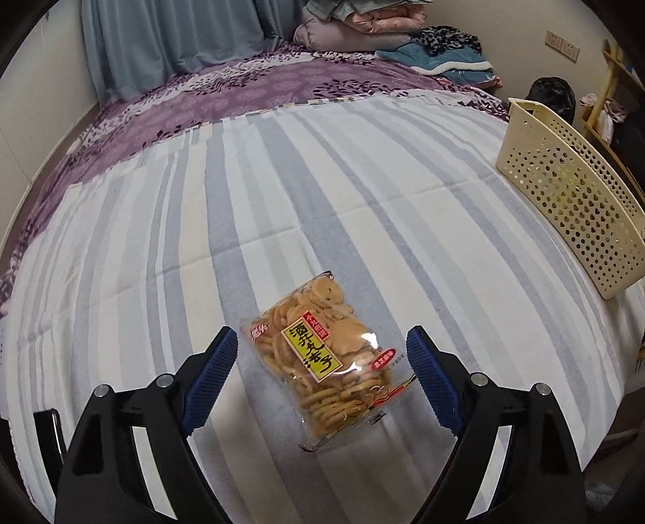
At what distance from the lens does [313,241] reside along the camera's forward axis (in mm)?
204

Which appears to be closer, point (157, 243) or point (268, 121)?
point (157, 243)

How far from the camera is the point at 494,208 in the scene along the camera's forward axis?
21.9 cm

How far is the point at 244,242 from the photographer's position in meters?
0.206

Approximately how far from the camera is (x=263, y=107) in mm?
544

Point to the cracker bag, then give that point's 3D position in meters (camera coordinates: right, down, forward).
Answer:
(323, 363), at (0.002, 0.049, 0.117)

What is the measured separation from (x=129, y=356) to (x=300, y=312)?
6.19 inches

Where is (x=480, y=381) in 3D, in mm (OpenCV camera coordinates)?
(55, 41, 65)

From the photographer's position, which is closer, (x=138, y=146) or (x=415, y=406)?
(x=415, y=406)

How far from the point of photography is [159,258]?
0.663 ft

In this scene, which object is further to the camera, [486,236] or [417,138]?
[417,138]

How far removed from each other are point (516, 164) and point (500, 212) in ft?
0.300

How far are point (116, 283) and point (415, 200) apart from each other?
314mm

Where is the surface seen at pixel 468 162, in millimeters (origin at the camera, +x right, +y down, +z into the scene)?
(196, -135, 265)

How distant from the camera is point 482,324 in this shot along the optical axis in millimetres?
157

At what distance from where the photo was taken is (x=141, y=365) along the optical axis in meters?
0.148

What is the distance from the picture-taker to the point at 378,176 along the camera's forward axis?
24.7 cm

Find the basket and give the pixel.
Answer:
(573,194)

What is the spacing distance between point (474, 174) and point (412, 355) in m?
0.259
